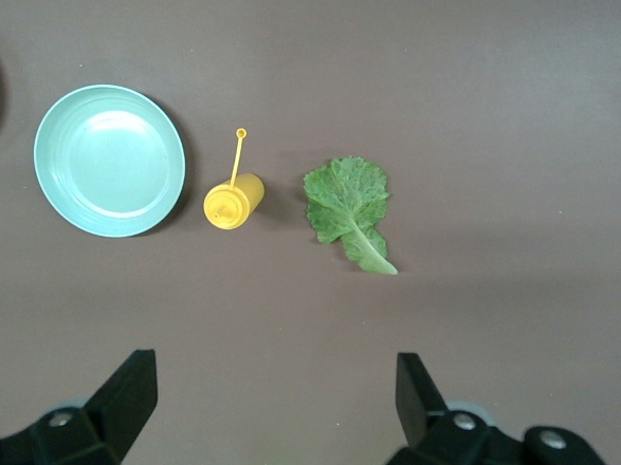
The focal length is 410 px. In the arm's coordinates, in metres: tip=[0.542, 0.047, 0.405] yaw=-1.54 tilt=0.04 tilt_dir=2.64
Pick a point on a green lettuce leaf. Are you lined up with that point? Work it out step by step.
Green lettuce leaf: pixel (345, 190)
Where the gripper would land: (302, 213)
Gap right in the picture ≈ 0.058 m
Gap up in the picture ≈ 0.032 m
Picture right, in the arm's axes = (cos(yaw), sin(yaw)) = (cos(-1.54), sin(-1.54)) = (0.031, -1.000)
Picture up, in the arm's axes = (-sin(yaw), cos(yaw)) = (1.000, 0.031)
Move = gap right * picture right + gap up * picture up = 0.058 * (0.031, -1.000) + 0.032 * (1.000, 0.031) = (0.034, -0.057) m
New position = tip + move = (0.542, 0.047) + (0.034, -0.057) = (0.576, -0.010) m
Distance to move = sqrt(0.034^2 + (-0.057)^2) = 0.066 m
Lined up (within 0.02 m)? 0.066 >= 0.02, so no
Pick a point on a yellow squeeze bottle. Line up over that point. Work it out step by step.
Yellow squeeze bottle: pixel (231, 201)
Where the gripper would land: (302, 213)
Gap right in the picture ≈ -0.068 m
Gap up in the picture ≈ 0.036 m
Picture right, in the arm's axes = (cos(yaw), sin(yaw)) = (cos(-1.54), sin(-1.54)) = (0.031, -1.000)
Picture up, in the arm's axes = (-sin(yaw), cos(yaw)) = (1.000, 0.031)
Move = gap right * picture right + gap up * picture up = -0.068 * (0.031, -1.000) + 0.036 * (1.000, 0.031) = (0.034, 0.069) m
New position = tip + move = (0.542, 0.047) + (0.034, 0.069) = (0.576, 0.116) m
Distance to move = sqrt(0.034^2 + 0.069^2) = 0.077 m
Already lined up (within 0.02 m)? 0.077 >= 0.02, so no
